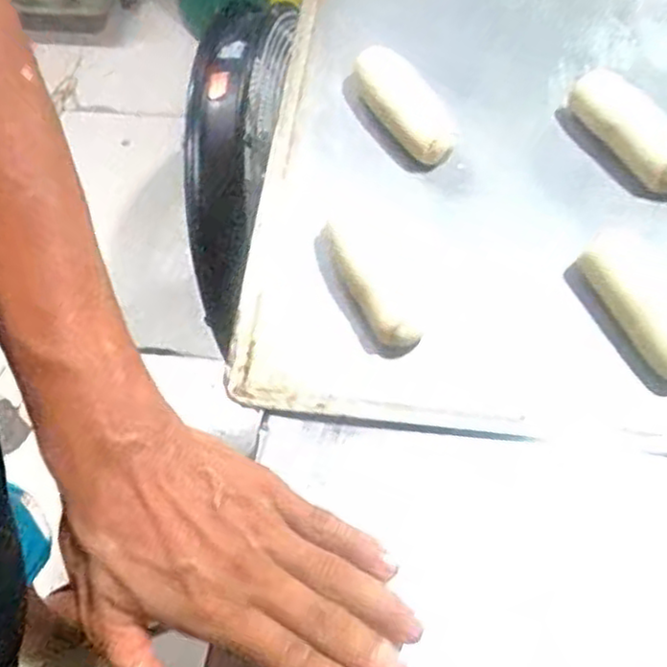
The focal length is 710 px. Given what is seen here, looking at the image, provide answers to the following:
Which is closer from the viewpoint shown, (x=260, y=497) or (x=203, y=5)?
(x=260, y=497)

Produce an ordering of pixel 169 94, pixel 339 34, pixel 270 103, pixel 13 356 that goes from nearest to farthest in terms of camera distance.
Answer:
pixel 13 356
pixel 339 34
pixel 270 103
pixel 169 94

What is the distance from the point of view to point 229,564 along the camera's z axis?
1.003ft

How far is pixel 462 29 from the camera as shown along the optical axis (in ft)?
2.182

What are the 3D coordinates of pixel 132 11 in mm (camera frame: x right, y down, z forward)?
(-459, -735, 1646)

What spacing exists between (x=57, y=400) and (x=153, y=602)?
9.6cm

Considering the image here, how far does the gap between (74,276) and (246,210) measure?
541 millimetres

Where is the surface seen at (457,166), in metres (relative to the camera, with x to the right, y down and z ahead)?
(0.084, -0.114, 0.492)

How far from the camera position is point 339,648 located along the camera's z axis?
30.9 cm

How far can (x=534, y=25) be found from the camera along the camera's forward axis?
62.1 cm

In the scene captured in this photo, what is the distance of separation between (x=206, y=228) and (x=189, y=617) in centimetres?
60.2

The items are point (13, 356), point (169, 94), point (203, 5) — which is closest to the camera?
point (13, 356)

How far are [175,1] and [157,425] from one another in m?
1.528

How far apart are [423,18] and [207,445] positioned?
48.9 centimetres

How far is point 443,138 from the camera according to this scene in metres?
0.487

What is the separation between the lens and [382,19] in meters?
0.665

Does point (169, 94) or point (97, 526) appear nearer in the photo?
point (97, 526)

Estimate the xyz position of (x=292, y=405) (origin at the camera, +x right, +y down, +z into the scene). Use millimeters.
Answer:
(-24, 42, 407)

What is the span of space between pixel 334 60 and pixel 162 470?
349mm

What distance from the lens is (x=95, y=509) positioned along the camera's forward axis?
11.99 inches

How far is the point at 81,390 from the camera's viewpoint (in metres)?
0.302

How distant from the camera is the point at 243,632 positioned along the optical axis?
30.1cm
